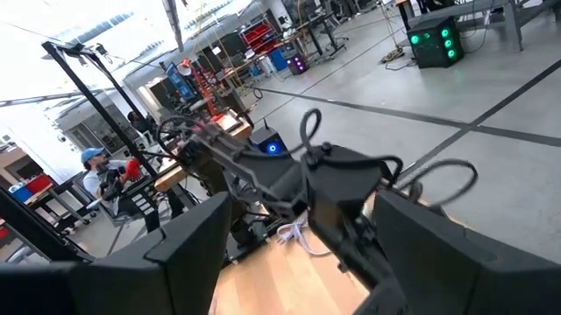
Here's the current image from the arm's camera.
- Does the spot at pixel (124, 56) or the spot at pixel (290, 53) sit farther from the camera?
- The spot at pixel (290, 53)
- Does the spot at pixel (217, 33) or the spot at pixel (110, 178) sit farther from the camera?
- The spot at pixel (217, 33)
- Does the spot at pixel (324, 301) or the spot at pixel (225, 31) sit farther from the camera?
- The spot at pixel (225, 31)
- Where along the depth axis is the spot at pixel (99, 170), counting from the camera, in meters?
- About 1.96 m
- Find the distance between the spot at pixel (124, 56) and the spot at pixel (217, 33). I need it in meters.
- About 1.69 m
